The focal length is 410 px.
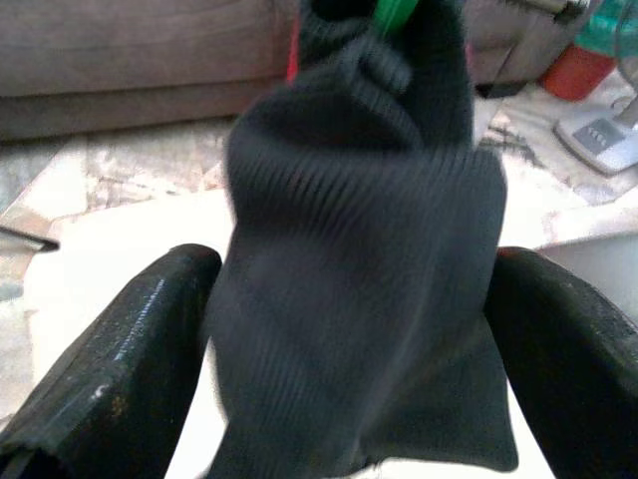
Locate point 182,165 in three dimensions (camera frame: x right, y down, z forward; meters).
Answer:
(-0.356, -0.189, 1.030)

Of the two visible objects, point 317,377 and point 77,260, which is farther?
point 77,260

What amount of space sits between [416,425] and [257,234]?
0.069m

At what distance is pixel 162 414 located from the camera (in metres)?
0.067

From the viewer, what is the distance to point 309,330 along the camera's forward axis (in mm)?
67

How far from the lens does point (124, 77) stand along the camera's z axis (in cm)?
85.3

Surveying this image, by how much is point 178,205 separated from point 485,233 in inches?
38.14

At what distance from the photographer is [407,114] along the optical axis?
67mm

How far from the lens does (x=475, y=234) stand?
72 mm

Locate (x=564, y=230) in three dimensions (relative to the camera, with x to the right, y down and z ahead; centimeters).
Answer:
(68.4, -2.5, 112.8)

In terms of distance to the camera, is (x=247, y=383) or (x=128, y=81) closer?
(x=247, y=383)

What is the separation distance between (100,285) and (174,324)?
888 mm

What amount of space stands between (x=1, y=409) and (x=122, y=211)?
44.2 centimetres

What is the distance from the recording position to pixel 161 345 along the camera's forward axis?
0.217ft

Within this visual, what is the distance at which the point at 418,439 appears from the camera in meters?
0.108

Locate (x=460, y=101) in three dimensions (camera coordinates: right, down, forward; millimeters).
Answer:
(23, -23, 67)

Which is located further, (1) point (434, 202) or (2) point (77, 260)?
(2) point (77, 260)

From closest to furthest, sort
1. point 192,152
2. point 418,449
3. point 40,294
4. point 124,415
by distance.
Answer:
1. point 124,415
2. point 418,449
3. point 40,294
4. point 192,152

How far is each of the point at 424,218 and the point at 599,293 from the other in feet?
0.124

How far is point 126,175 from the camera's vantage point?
992 mm

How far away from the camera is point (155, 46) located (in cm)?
82.4

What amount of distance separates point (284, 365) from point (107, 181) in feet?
3.480

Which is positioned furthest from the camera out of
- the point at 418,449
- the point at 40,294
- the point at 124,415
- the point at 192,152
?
the point at 192,152
